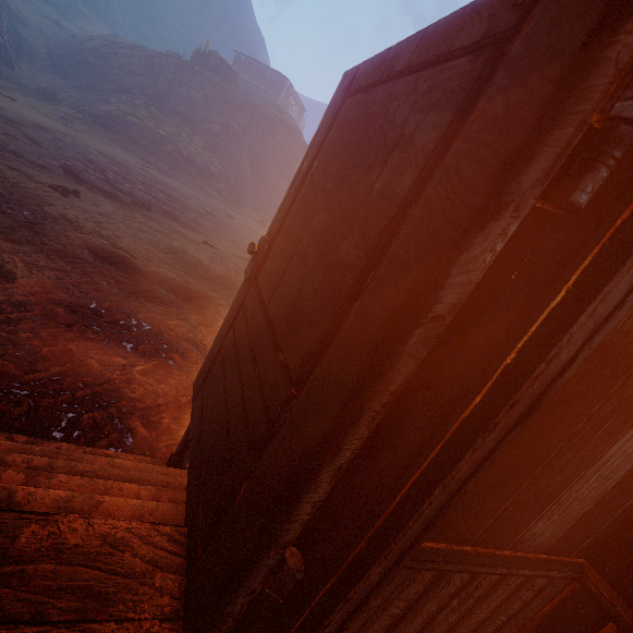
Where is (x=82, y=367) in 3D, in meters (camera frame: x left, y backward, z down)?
(2.35, -3.45, 0.52)

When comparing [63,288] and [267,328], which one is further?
[63,288]

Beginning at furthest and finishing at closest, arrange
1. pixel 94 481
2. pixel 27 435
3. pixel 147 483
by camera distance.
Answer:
pixel 27 435
pixel 147 483
pixel 94 481

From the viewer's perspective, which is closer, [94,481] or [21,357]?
[94,481]

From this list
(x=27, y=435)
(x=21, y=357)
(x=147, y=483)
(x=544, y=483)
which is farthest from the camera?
(x=21, y=357)

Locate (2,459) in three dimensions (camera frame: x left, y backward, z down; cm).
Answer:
(172, -186, 78)

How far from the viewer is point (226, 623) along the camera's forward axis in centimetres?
105

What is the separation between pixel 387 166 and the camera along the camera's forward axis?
1.12 m

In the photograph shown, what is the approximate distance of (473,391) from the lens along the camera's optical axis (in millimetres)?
694

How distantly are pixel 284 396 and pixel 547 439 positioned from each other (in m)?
0.75

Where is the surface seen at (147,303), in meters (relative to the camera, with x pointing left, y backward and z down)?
(2.61, -5.35, -0.19)

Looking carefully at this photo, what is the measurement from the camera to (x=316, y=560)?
922 millimetres

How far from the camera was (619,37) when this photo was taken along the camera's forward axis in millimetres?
617

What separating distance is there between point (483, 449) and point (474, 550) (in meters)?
0.58

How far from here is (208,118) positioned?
28.6 m

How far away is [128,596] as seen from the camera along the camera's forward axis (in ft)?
3.87

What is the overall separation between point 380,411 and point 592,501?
0.89m

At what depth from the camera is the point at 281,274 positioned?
1.65 m

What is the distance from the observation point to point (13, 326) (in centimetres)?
348

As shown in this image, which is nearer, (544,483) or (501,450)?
(501,450)

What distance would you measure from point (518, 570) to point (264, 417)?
0.98 metres

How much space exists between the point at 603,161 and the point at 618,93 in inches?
6.4

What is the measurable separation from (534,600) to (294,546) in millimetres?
999
